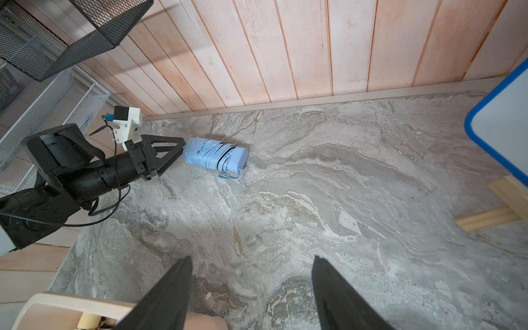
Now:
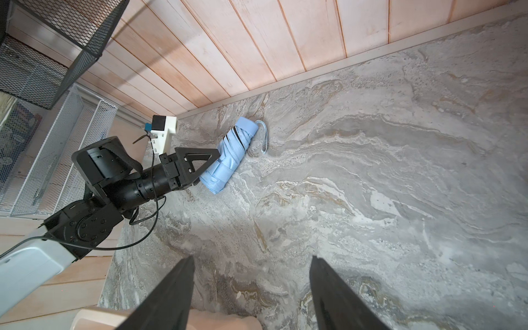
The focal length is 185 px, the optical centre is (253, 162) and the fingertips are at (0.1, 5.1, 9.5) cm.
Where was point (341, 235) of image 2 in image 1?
[311, 246]
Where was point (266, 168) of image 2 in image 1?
[251, 178]
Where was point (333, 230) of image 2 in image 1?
[304, 241]
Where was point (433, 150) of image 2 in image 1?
[391, 183]
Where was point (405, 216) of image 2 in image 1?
[365, 235]
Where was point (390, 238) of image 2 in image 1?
[351, 253]
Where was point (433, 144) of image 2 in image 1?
[391, 178]
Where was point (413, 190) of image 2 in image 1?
[373, 214]
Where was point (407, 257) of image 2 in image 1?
[362, 270]
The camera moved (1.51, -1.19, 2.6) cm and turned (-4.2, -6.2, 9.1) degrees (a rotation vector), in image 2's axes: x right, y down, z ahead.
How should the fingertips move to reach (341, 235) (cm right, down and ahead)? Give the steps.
Match in image 1: (311, 246)
Lens distortion: small, but non-square pixels can throw off triangulation
Estimated depth ≈ 25.2 cm
Right of the camera ≈ 12.0 cm
Down from the camera ≈ 9.3 cm
Offset = (right, down, depth) - fingertips = (12.0, 9.3, 25.2) - (0.1, 5.1, 9.5) = (11.9, 4.2, 15.7) cm
Is that point where the fingertips would close? no
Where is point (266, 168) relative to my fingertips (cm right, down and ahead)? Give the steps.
Match in image 1: (251, 178)
Lens distortion: small
Corrected for the turn = (251, 178) rotated by (4.2, 6.2, -9.1) degrees = (272, 163)
Disparity in x = 272 - 266 = 6 px, too small to triangulate
Estimated depth ≈ 35.4 cm
Right of the camera = (x - centre x) * depth / focal length = (266 - 253) * 35.4 / 185 = 2.5 cm
Down from the camera = (y - centre y) * depth / focal length = (168 - 162) * 35.4 / 185 = 1.1 cm
Offset = (right, down, depth) - fingertips = (2.5, 1.1, 35.4) - (0.1, 5.1, 9.5) = (2.4, -4.0, 25.9) cm
Is that point where the fingertips would close? no
